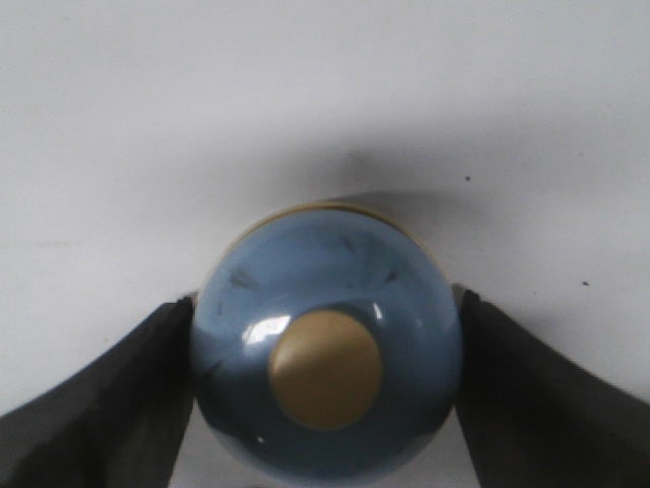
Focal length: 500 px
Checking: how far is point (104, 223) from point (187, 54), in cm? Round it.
That's roughly 5 cm.
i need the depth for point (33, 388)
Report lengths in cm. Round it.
It's 13 cm away.
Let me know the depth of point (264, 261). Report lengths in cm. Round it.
Around 9 cm.
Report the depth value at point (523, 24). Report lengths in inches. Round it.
Estimated at 5 in.
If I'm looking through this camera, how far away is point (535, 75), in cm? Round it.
That's 13 cm.
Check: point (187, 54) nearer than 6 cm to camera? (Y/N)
N.
